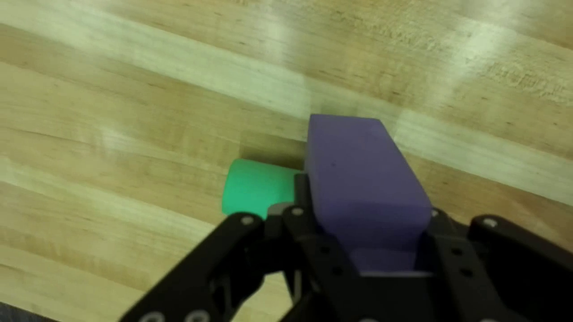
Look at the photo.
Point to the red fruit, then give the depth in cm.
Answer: I can't find the red fruit in this picture.
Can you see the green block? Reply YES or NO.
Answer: YES
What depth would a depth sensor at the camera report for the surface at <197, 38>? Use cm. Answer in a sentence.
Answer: The camera is 19.0 centimeters from the surface at <197, 38>.
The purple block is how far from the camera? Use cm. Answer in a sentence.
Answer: Its depth is about 13.8 centimeters.
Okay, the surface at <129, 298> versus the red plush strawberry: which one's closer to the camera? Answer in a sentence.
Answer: I can't see the red plush strawberry here.
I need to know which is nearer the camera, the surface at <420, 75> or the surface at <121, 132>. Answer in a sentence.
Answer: The closer one is the surface at <420, 75>.
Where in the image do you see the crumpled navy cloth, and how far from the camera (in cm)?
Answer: This photo doesn't show any crumpled navy cloth.
